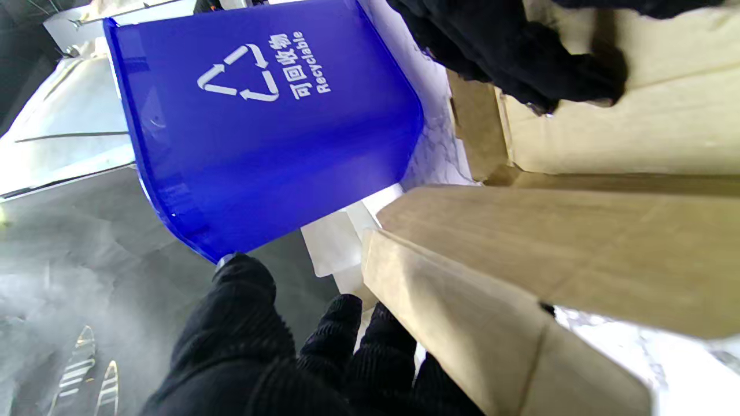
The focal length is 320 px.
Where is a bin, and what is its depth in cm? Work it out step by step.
Position in the image: (260, 132)
Opposite edges: (133, 147), (408, 79)
Size in pixels = √((408 − 133)² + (147 − 79)²) = 283 px
Actual size ≈ 24.7 cm
Depth = focal length × actual size ÷ size in pixels = 320 × 24.7 ÷ 283 = 27.9 cm
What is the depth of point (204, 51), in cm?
29.0
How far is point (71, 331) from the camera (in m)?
0.681
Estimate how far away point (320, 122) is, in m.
0.280
